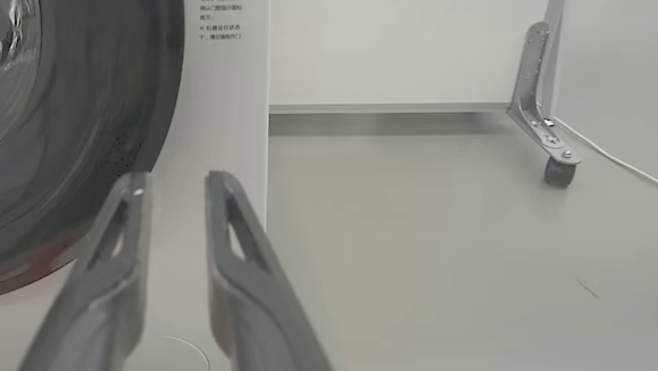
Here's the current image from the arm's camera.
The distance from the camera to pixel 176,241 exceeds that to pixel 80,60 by 11.5 centimeters.
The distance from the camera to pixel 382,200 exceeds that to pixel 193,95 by 63.5 centimeters.
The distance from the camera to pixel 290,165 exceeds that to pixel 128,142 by 74.2 centimeters.
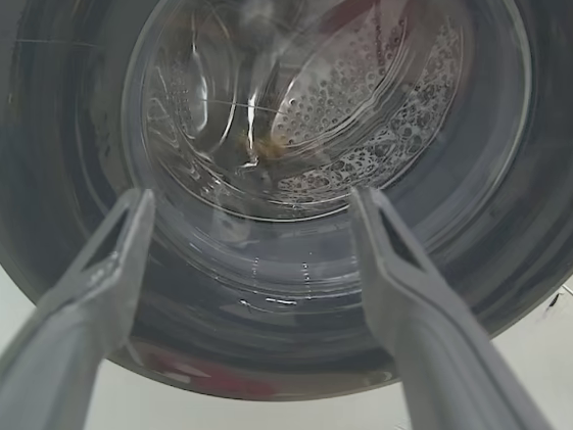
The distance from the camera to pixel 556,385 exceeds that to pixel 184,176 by 68.9 centimeters.
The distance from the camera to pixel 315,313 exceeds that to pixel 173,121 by 7.6 centimeters.
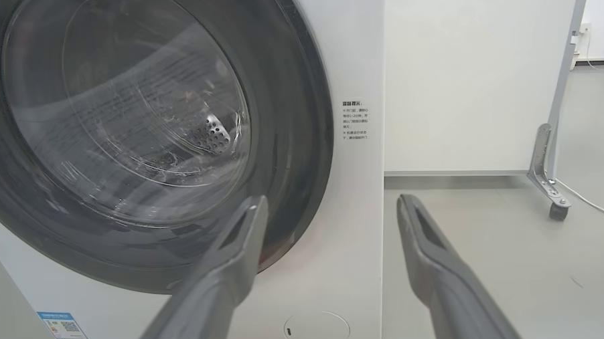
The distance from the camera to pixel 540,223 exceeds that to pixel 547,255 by 12.9 centimeters.
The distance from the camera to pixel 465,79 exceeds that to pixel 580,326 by 36.5 centimeters.
